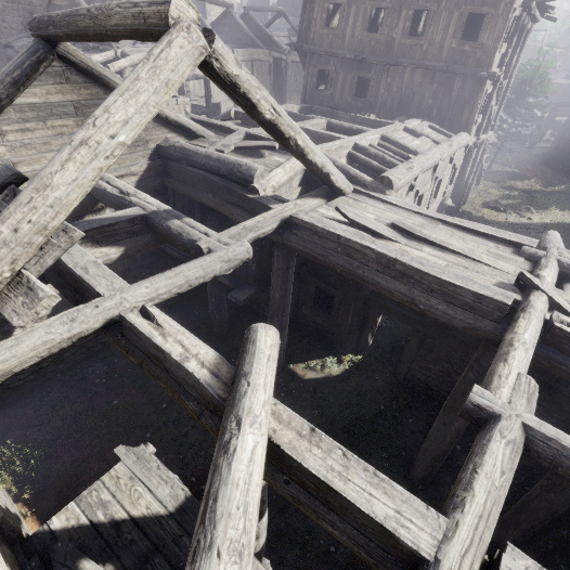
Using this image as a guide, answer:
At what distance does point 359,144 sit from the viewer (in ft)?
35.9

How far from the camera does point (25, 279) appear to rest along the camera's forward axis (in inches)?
146

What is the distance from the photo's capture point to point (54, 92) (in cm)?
739

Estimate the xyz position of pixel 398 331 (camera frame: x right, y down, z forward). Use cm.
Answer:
(412, 171, 1242)

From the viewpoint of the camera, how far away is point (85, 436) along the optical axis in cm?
868

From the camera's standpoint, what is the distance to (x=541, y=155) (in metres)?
37.8

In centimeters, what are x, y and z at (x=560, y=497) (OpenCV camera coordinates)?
(490, 379, 586)

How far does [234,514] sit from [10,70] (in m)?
8.44

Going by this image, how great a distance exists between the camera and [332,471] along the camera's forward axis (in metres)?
3.06

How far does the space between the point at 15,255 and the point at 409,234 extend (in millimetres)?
6382

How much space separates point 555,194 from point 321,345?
28.4m

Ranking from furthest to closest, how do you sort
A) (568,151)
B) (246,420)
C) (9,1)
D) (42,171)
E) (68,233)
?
(568,151) > (9,1) > (68,233) > (42,171) > (246,420)

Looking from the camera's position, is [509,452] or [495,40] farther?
[495,40]

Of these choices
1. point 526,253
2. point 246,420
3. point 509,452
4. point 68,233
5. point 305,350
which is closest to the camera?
point 246,420

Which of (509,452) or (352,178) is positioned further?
(352,178)

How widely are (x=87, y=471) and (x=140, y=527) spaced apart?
380 centimetres

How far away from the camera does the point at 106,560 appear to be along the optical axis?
4772 millimetres

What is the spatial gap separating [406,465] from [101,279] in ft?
27.6

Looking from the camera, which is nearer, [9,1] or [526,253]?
[526,253]

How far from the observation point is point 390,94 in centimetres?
1774

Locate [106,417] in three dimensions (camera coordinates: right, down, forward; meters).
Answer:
(-4.71, 3.54, 9.11)

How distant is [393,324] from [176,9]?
37.1ft

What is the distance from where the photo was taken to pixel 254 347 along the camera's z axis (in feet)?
12.4
